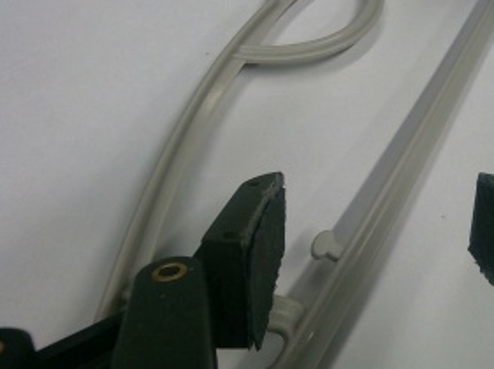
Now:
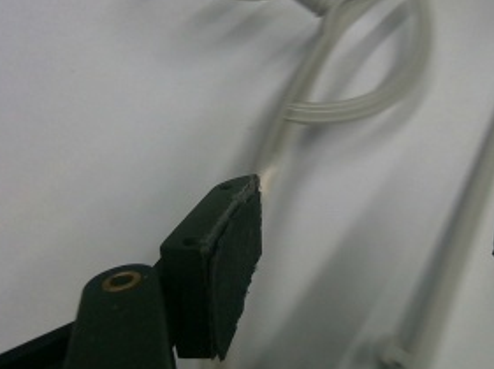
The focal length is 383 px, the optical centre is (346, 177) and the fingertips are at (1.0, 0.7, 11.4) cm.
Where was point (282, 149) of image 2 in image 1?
[232, 80]
